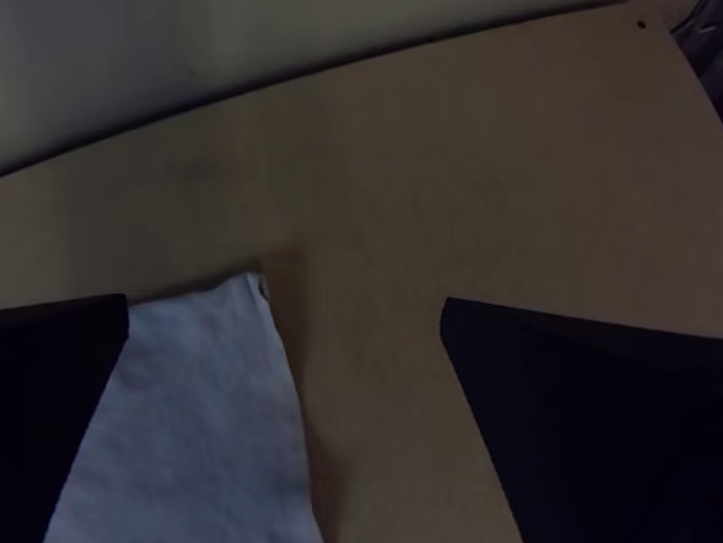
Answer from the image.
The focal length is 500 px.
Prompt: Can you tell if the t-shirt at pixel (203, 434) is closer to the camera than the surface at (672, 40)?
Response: yes

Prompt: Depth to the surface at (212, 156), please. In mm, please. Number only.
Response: 248

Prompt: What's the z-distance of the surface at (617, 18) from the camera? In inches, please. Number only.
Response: 10.4

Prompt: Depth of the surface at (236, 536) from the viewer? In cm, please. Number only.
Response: 20.7

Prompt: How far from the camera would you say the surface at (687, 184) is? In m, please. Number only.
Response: 0.240

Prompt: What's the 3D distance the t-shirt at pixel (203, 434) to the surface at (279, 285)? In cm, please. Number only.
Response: 8.0

